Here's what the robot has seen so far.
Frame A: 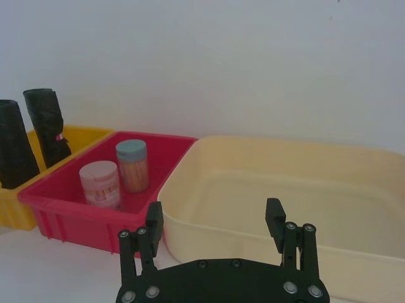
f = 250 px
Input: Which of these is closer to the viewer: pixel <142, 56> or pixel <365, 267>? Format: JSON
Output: {"estimate": "pixel <365, 267>"}
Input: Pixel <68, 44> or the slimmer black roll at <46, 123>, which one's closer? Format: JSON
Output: {"estimate": "slimmer black roll at <46, 123>"}
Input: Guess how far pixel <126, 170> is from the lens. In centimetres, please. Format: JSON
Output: {"estimate_cm": 40.8}
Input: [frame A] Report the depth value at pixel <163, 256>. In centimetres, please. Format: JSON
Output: {"estimate_cm": 31.0}
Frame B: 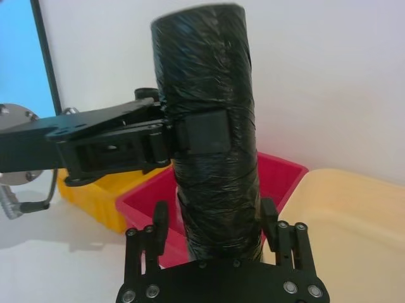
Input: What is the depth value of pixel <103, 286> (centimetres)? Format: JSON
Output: {"estimate_cm": 27.8}
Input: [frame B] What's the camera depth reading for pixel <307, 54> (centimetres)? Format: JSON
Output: {"estimate_cm": 39.2}
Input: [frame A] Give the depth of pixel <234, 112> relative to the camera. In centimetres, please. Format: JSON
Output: {"estimate_cm": 50.0}
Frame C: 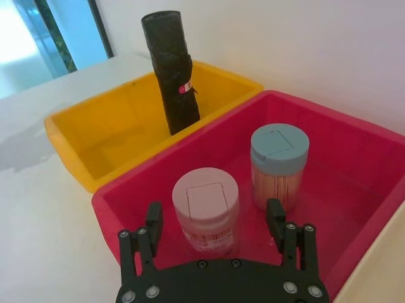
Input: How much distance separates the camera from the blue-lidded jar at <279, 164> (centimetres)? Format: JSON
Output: {"estimate_cm": 20.5}
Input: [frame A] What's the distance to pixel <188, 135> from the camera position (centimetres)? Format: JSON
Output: {"estimate_cm": 54.5}
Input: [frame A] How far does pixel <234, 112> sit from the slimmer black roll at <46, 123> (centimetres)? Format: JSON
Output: {"estimate_cm": 34.4}
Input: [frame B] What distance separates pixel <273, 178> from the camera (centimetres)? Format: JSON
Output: {"estimate_cm": 42.4}
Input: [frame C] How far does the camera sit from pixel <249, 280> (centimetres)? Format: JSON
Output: {"estimate_cm": 10.2}
